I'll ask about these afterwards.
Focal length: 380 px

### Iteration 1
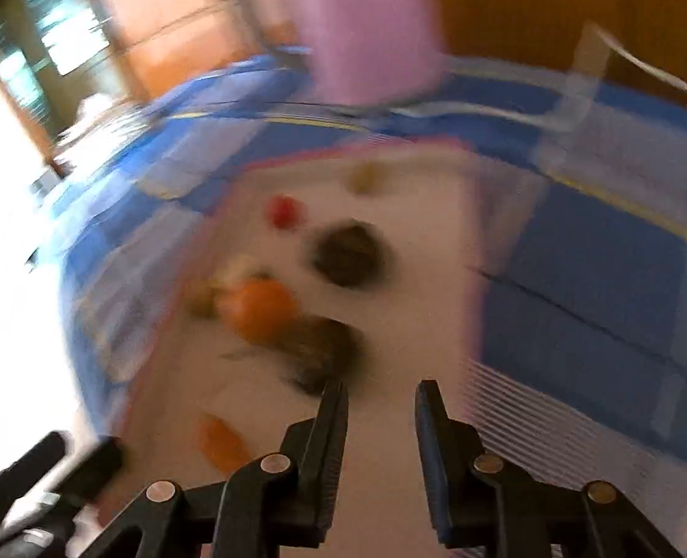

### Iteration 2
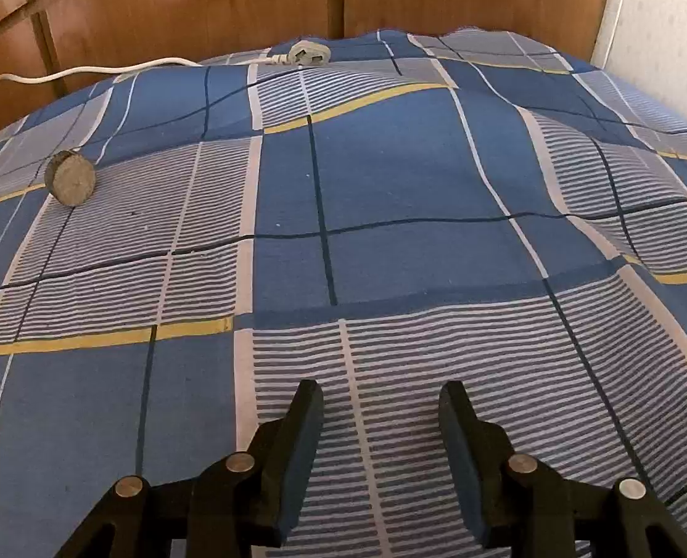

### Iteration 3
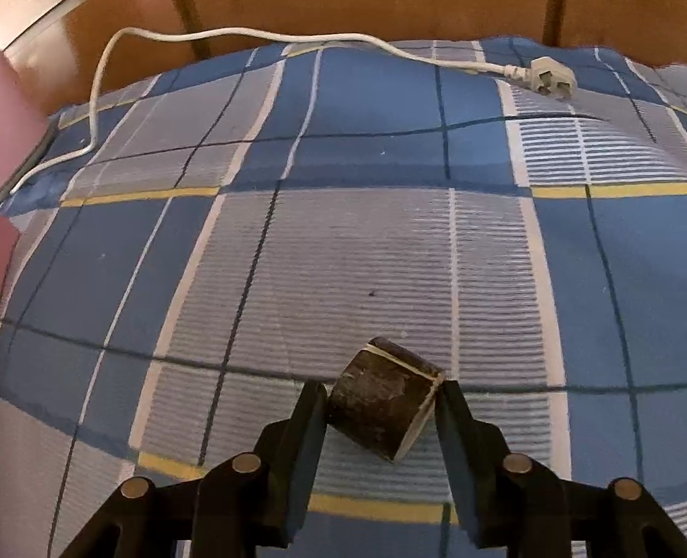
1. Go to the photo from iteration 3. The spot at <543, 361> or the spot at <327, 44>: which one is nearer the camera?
spot at <543, 361>
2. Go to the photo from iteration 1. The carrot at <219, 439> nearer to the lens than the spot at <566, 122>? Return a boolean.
true
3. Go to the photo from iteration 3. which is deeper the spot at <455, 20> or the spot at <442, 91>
spot at <455, 20>
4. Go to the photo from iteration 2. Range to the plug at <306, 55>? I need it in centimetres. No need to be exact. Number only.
30
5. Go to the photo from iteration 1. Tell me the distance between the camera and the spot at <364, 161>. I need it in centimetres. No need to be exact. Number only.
28
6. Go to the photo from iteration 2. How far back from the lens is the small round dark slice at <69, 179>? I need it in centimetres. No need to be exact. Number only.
20
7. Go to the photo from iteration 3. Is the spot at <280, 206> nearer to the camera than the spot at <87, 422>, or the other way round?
spot at <87, 422>
